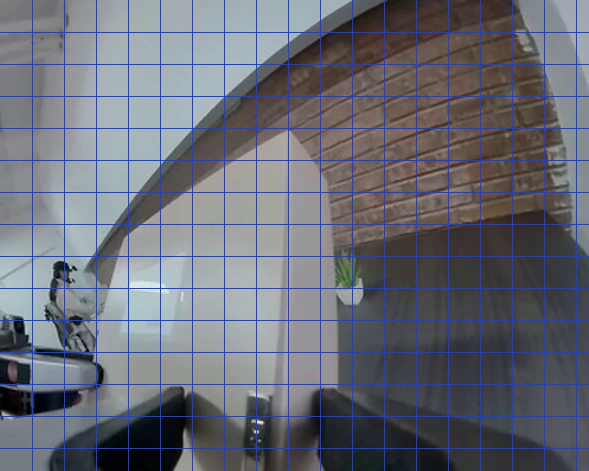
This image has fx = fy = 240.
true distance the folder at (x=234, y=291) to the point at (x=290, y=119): 0.845 m
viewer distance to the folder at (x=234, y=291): 0.096 m
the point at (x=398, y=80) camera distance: 0.623 m
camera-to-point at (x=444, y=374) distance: 0.291 m
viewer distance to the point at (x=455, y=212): 0.694 m
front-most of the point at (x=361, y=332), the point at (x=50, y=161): the point at (x=361, y=332)
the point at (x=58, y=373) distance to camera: 0.110 m
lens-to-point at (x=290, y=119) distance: 0.819 m
